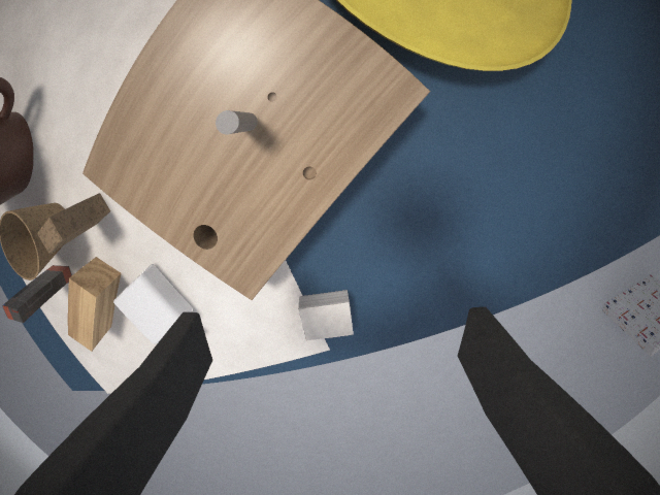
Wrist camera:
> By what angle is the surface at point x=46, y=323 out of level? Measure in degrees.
1
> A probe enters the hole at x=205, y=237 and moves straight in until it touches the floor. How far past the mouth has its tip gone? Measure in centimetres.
2.3
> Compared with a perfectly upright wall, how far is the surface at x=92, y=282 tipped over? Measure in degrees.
0
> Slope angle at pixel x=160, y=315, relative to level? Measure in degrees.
1
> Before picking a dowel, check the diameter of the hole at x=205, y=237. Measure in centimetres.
1.4
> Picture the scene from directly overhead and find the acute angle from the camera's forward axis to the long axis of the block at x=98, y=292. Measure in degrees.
37
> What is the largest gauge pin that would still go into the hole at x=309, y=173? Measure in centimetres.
0.7
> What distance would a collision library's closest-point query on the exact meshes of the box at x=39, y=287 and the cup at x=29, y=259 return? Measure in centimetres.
1.3
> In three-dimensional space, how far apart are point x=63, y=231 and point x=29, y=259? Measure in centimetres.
8.6
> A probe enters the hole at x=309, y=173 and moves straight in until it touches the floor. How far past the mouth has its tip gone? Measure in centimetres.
0.4
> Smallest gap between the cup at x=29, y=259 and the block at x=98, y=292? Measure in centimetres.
2.4
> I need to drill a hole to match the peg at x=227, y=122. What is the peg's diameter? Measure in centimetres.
0.9
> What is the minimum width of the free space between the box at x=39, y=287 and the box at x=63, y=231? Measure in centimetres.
6.3
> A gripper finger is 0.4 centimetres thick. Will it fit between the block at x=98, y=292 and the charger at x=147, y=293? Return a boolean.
True
